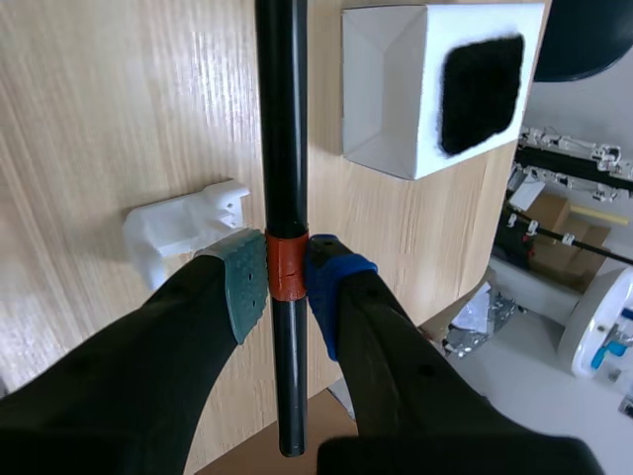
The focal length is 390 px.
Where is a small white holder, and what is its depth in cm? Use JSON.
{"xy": [181, 225], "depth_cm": 24.5}
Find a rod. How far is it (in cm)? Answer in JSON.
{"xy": [280, 19], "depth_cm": 9.1}
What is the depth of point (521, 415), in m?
1.987
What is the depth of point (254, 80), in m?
0.260
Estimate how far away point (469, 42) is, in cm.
26.1
